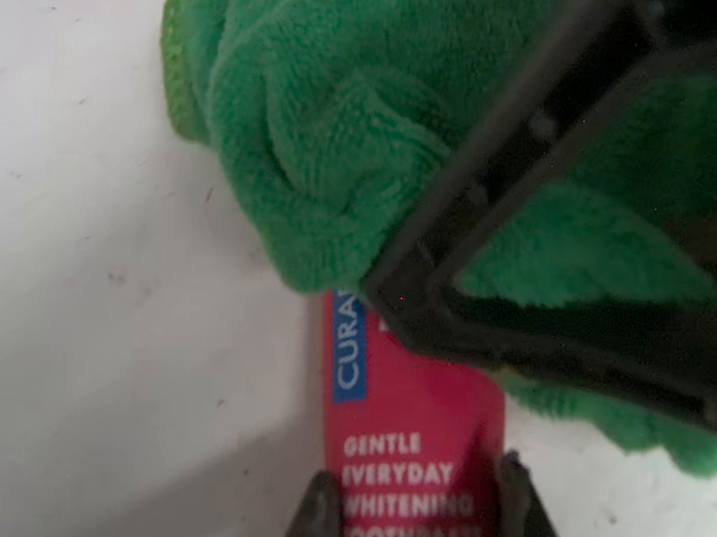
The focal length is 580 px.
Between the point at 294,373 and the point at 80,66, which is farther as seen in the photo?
the point at 80,66

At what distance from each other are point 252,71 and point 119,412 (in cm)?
7.1

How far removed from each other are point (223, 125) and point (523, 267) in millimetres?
49

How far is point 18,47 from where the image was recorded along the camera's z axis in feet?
0.480

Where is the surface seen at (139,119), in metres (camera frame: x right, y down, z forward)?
(-0.051, -0.034, 0.138)

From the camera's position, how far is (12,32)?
14.8cm

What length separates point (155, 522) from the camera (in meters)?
0.120

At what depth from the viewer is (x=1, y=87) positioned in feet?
0.473

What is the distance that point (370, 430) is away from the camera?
97 mm

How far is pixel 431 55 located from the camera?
9.7 cm

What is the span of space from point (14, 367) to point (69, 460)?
0.071ft

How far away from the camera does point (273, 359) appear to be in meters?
0.123

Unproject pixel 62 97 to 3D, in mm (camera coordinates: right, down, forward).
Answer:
(-70, -39, 142)

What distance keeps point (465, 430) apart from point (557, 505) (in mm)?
31

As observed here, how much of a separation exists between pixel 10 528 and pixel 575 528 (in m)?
0.104

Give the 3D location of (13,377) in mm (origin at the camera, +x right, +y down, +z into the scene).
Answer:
(-68, 19, 129)

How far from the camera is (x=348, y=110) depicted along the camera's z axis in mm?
83

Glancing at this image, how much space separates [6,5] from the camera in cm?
15.0

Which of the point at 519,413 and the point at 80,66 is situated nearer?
the point at 519,413
